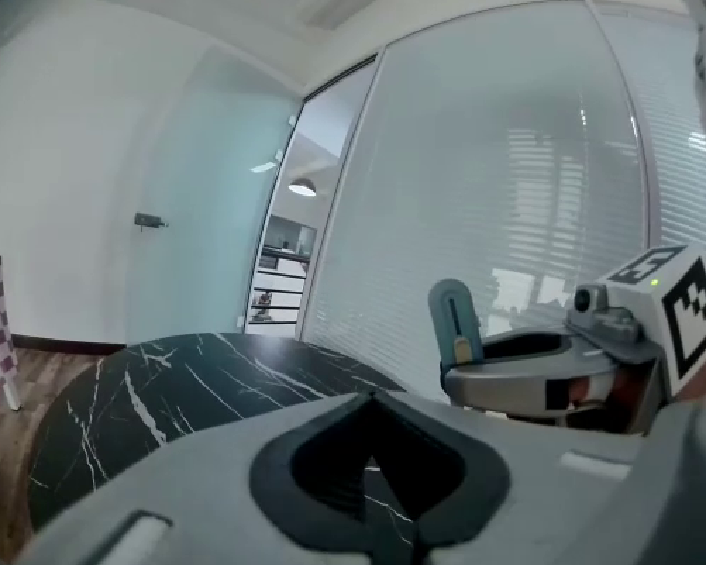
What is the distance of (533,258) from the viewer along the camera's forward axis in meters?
0.43

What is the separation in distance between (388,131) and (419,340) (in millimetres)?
867

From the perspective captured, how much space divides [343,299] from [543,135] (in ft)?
2.94

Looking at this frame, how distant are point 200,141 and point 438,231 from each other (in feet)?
5.65

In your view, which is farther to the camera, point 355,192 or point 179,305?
point 179,305

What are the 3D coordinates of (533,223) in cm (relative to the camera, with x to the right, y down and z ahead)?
(46.0, -16.0, 43.1)

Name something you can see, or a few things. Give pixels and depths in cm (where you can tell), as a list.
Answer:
- table [161, 388]
- knife [453, 330]: 12.8 cm

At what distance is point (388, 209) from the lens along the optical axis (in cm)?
76.7

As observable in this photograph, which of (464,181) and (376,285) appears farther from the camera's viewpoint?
(376,285)

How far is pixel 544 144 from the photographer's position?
0.41m

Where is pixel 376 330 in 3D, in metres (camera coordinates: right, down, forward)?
(0.084, 0.170, 0.736)

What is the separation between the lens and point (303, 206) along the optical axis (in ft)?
8.03

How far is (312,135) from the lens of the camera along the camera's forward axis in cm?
202.9

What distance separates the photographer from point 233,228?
61.82 inches

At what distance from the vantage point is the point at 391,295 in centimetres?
71.3

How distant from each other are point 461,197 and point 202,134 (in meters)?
1.76

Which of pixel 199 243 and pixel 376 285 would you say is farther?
pixel 199 243

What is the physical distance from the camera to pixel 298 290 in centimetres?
252.9
